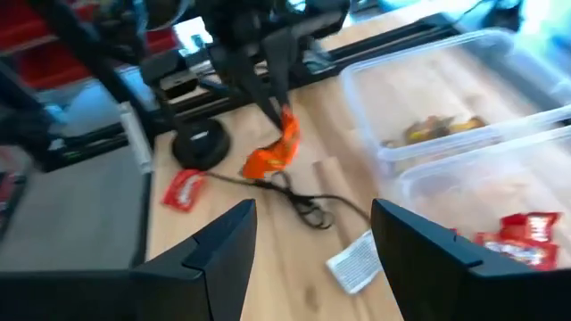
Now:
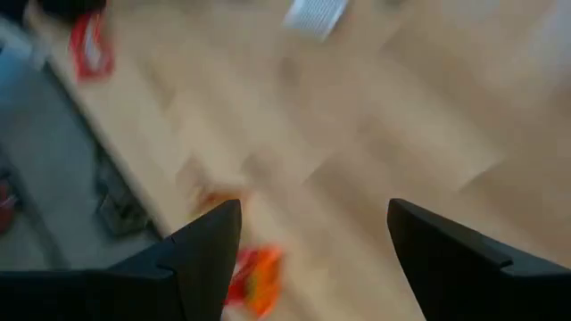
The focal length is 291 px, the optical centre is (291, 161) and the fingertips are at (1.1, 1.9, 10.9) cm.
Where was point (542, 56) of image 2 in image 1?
out of view
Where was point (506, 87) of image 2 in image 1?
out of view
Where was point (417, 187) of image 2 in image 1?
out of view
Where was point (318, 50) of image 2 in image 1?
[343, 297]
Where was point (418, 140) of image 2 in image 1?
out of view
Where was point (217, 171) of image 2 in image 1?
out of view
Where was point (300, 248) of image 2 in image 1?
out of view
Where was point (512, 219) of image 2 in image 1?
out of view
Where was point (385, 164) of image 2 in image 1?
out of view
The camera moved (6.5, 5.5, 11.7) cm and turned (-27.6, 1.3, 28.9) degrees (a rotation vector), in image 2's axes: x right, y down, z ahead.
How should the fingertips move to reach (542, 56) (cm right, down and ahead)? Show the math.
Same point in image 1: out of view, so can't triangulate
Depth ≈ 23.7 cm
Right of the camera ≈ 20.7 cm
Down from the camera ≈ -8.6 cm
Offset = (right, down, depth) − fingertips = (20.7, -8.6, 23.7) − (1.1, 1.9, 10.9) = (19.6, -10.5, 12.8) cm
If I closed now, would that point be between the fingertips? no
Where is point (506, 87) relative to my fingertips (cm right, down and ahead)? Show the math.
Same point in image 1: out of view, so can't triangulate
Depth ≈ 24.5 cm
Right of the camera ≈ 18.3 cm
Down from the camera ≈ -6.3 cm
Offset = (right, down, depth) − fingertips = (18.3, -6.3, 24.5) − (1.1, 1.9, 10.9) = (17.2, -8.2, 13.6) cm
If I closed now, would that point be between the fingertips? no
